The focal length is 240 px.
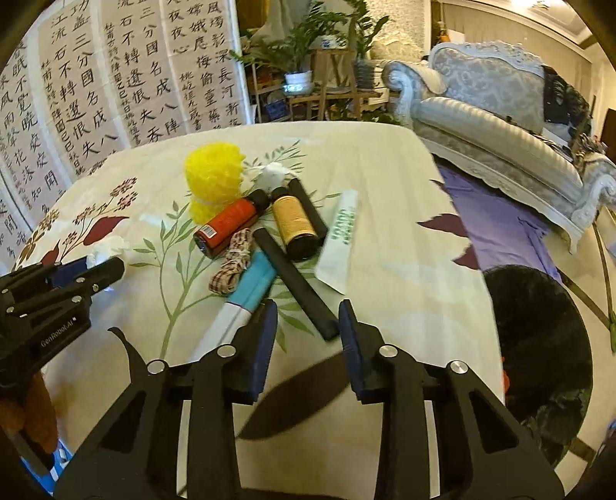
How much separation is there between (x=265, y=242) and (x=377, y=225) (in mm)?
88

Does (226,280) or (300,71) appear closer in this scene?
(226,280)

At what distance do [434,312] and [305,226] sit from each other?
100mm

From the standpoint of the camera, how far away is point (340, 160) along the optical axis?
0.855ft

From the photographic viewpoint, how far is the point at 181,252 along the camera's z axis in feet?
0.587

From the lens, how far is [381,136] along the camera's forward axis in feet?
1.022

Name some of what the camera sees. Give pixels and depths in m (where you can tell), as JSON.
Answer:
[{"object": "blue-and-white tube", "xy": [243, 296], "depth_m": 0.139}, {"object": "orange bottle", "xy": [231, 223], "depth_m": 0.172}, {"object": "yellow mesh roll", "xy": [214, 177]}, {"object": "black stick", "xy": [297, 277], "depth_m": 0.147}, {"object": "amber bottle", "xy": [295, 221], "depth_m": 0.161}, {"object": "sofa", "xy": [501, 115]}]

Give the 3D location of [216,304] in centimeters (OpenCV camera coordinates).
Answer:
(-6.1, 3.7, 14.5)

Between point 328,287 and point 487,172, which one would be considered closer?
point 328,287

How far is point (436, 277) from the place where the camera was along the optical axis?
14.4cm

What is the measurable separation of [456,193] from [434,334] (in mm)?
1414

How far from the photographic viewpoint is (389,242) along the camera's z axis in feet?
0.556

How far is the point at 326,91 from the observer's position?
1143 mm

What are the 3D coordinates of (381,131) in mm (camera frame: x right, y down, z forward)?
(113, -181, 325)

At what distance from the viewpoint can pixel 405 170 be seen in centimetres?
24.0

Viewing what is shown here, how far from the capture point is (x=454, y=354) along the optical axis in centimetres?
10.8

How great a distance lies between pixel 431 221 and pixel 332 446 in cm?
17.8

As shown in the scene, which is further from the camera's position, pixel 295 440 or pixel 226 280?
pixel 226 280
